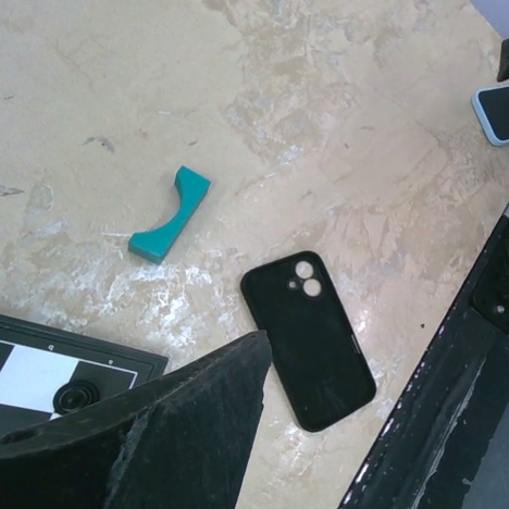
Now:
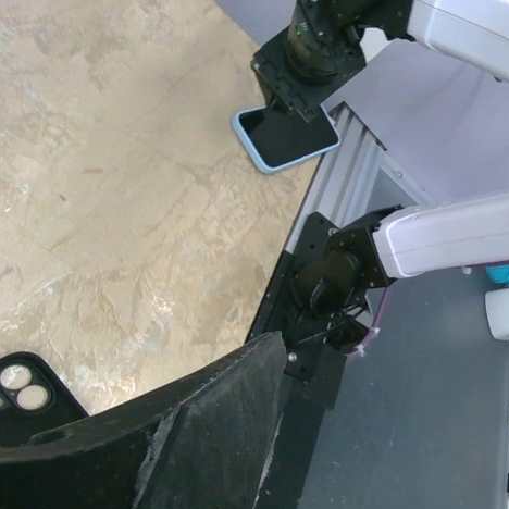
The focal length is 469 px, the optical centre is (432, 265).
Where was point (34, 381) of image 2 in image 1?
[314, 276]
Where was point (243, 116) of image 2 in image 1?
[481, 94]
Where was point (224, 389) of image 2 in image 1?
on the gripper
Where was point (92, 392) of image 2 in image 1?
[348, 295]
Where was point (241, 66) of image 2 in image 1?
[484, 52]
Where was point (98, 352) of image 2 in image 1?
[354, 266]
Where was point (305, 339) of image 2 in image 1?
out of view
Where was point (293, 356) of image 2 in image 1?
[501, 308]
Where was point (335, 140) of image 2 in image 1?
out of view
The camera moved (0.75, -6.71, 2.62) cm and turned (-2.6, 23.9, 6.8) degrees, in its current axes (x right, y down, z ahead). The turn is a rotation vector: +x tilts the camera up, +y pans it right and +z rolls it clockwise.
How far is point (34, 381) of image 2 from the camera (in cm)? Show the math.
Match in image 1: (314, 276)
Lens distortion: too large to triangulate
Depth by eye ≈ 32.7 cm
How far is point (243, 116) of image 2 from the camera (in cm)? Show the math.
Match in image 1: (481, 94)
Lens distortion: small
Without the rotation = (481, 94) rotated by (2.6, -23.9, -6.8) degrees = (255, 66)
Disparity in y = 66 − 116 = -50 px
Pixels from centre = 66 − 265 = -199 px
Depth = (focal length × move down − pixels from centre × move ahead) ÷ disparity = (469 × (-6.71) − (-199) × 2.62) ÷ (-50) = (-3146.99 − (-521.38)) ÷ (-50) = -2625.61 ÷ (-50) = 52.5 cm
